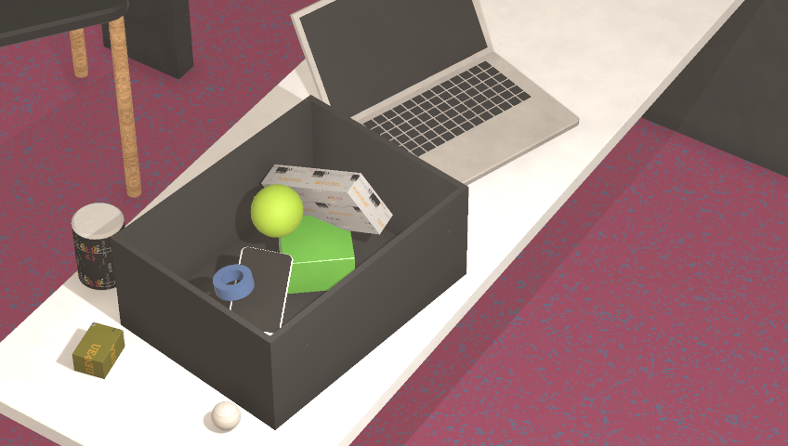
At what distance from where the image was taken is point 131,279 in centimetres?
323.4

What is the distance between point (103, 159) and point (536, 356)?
972 mm

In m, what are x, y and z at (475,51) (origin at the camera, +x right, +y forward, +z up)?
(0.128, 3.730, 0.271)

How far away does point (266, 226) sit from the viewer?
332.3 centimetres

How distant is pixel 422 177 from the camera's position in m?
3.332

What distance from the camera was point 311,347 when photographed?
10.351 feet

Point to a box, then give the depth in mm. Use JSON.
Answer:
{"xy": [318, 255], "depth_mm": 3338}

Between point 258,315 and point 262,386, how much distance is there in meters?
0.133

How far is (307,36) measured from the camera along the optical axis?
3.567m

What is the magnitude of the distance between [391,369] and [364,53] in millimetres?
586

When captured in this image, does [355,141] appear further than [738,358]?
No

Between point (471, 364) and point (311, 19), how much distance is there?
2.858ft

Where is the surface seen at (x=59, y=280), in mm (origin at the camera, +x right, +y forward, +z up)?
(-614, 4341, -105)

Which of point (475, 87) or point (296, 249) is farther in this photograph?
point (475, 87)

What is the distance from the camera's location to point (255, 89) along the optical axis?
473.2 centimetres

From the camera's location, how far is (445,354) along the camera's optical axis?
4202mm

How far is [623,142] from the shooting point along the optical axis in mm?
4613

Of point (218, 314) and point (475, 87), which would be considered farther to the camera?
point (475, 87)
